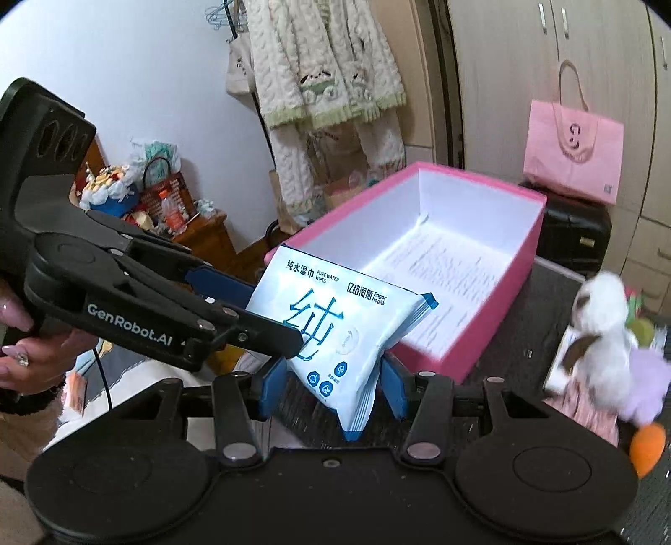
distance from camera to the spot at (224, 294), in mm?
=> Approx. 205 millimeters
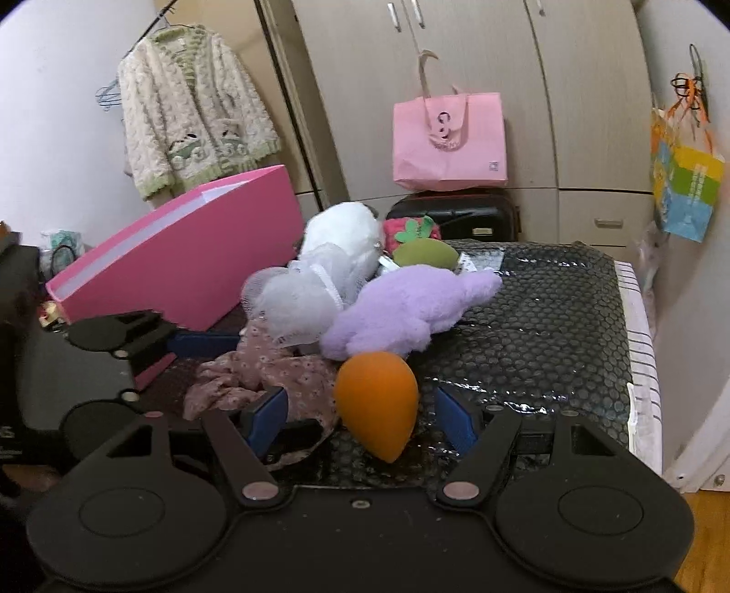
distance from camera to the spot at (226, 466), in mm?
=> Approx. 63 millimeters
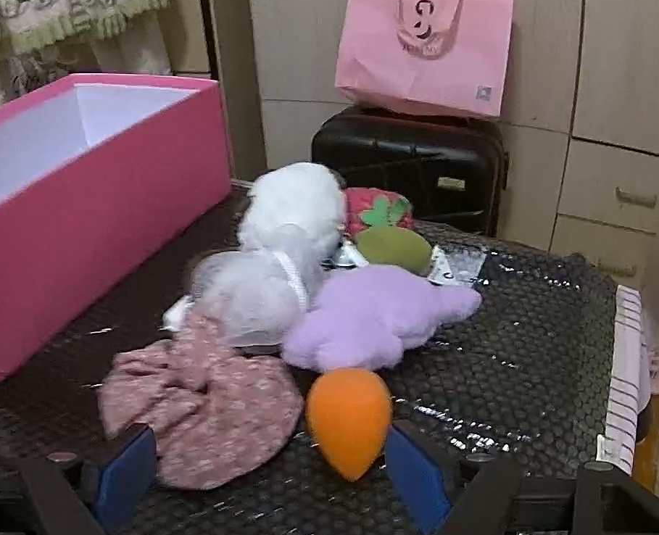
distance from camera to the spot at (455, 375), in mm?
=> Approx. 307 millimeters
